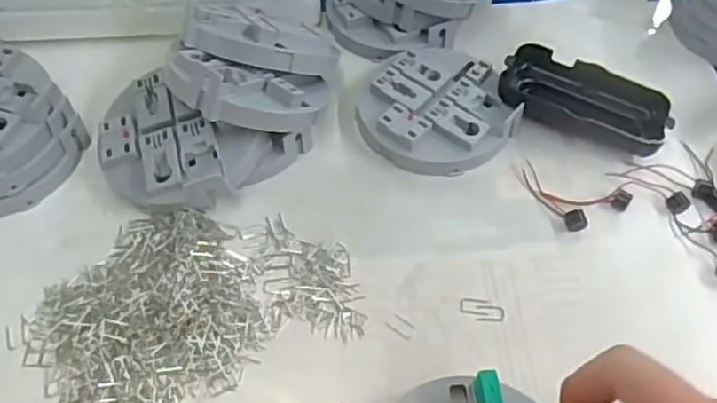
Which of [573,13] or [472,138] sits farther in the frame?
[573,13]

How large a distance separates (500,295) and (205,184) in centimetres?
18.2

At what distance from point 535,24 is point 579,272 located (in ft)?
0.724

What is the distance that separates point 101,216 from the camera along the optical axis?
408 millimetres

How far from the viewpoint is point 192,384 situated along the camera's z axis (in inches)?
13.64

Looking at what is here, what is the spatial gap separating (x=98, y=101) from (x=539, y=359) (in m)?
0.342

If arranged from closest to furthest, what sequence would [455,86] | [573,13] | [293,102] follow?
1. [293,102]
2. [455,86]
3. [573,13]

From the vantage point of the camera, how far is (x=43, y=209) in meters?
0.414

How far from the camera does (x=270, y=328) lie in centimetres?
36.4

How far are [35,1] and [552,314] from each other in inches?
15.90

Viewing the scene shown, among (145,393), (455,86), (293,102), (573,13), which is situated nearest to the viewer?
(145,393)

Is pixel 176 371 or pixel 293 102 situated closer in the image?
pixel 176 371

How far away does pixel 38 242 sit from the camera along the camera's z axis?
0.399 m

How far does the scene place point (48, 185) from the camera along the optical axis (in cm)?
41.7

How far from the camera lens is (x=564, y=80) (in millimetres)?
452

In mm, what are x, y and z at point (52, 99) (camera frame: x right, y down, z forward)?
(-185, -62, 405)

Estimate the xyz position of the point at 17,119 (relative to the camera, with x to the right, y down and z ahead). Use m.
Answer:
(-0.199, -0.048, 0.391)

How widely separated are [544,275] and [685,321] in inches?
3.14

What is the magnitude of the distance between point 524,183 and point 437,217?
0.204 feet

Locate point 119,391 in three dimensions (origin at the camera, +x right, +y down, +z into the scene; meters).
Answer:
(-0.121, 0.096, 0.341)

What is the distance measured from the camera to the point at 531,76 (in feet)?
1.488

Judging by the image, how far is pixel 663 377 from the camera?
0.828ft

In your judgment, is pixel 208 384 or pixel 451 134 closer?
pixel 208 384
